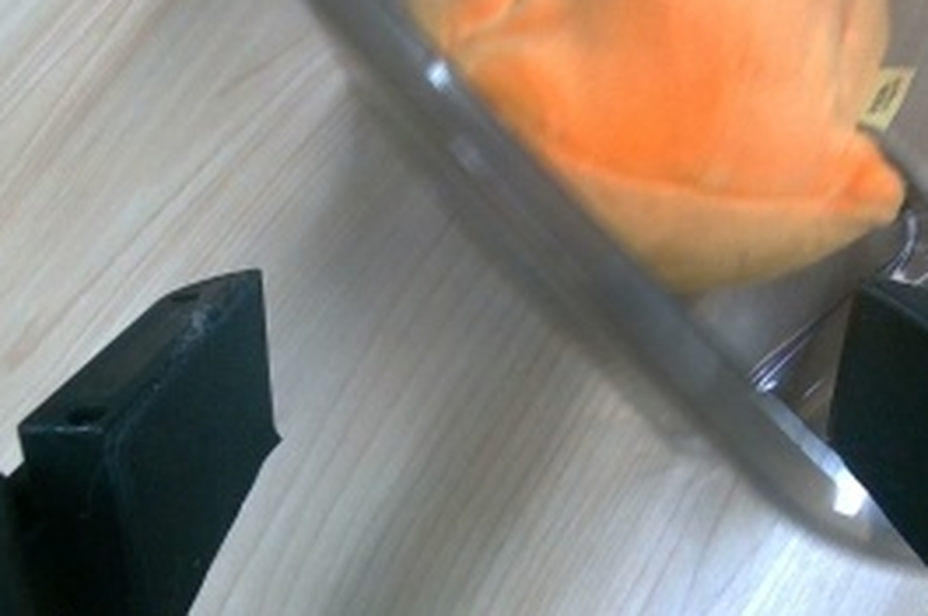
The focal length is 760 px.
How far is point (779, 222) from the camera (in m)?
0.165
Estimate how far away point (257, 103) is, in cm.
27.3
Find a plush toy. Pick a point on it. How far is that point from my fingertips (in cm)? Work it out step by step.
Where the fingertips would meet: pixel (552, 338), depth ≈ 11.2 cm
Plush toy: pixel (649, 5), depth ≈ 15.6 cm
Ahead = object depth - fingertip depth = 15.6 - 11.2 = 4.4 cm
Right of the fingertips ≈ 2.4 cm
Down from the fingertips ≈ -6.6 cm
Distance = √(ahead² + right² + down²) = √(4.4² + 2.4² + (-6.6)²) = 8.3 cm
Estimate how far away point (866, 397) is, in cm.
9.4
